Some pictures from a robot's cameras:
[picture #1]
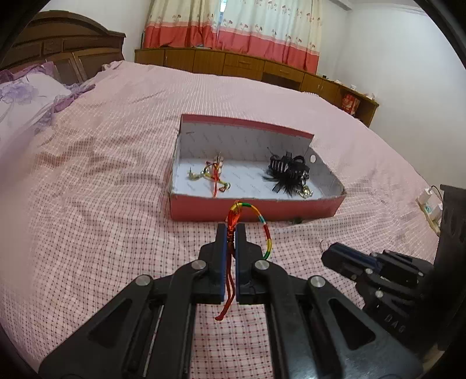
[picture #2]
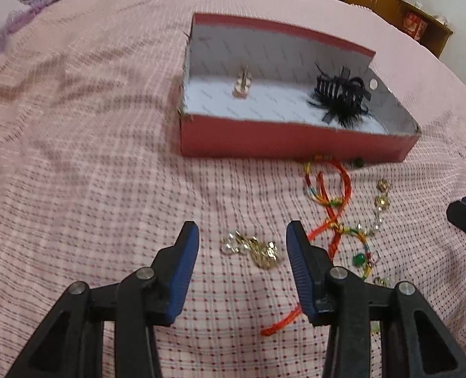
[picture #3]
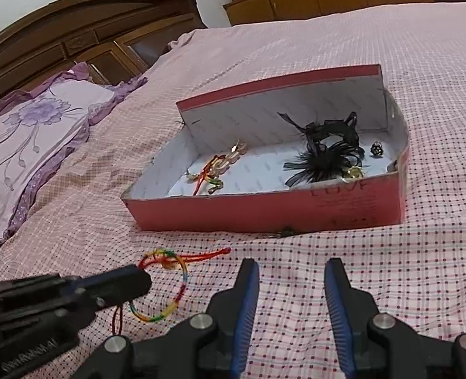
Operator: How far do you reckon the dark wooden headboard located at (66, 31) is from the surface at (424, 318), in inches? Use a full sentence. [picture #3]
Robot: Measured point to point, the dark wooden headboard located at (66, 31) and the surface at (424, 318) are 56.6 inches apart.
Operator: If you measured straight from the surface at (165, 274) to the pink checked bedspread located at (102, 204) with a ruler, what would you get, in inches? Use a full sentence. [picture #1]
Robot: The distance from the surface at (165, 274) to the pink checked bedspread located at (102, 204) is 5.4 inches.
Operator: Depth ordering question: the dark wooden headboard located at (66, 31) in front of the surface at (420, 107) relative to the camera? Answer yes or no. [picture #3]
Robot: No
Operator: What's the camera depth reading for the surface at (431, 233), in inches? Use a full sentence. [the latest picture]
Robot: In camera coordinates, the surface at (431, 233) has a depth of 6.3 inches.
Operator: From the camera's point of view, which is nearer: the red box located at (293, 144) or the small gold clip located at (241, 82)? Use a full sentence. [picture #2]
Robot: Between the small gold clip located at (241, 82) and the red box located at (293, 144), the nearer to the camera turns out to be the red box.
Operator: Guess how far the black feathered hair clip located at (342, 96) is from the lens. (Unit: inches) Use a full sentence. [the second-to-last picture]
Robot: Measured from the camera, the black feathered hair clip located at (342, 96) is 10.7 inches away.
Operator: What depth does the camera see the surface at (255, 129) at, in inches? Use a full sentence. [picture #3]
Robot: The scene depth at the surface at (255, 129) is 14.6 inches.
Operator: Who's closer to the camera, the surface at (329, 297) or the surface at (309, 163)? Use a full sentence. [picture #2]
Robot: Of the surface at (329, 297) and the surface at (309, 163), the shallower in depth is the surface at (329, 297).
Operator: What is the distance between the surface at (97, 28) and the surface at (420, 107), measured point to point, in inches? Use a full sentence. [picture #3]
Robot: The distance of the surface at (97, 28) from the surface at (420, 107) is about 54.7 inches.
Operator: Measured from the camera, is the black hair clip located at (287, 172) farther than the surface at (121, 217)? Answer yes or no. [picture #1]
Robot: Yes
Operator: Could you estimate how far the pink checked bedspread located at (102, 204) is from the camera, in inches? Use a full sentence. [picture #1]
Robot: The pink checked bedspread located at (102, 204) lies at roughly 7.9 inches from the camera.
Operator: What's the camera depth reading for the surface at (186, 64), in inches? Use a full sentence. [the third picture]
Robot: Measured from the camera, the surface at (186, 64) is 39.2 inches away.
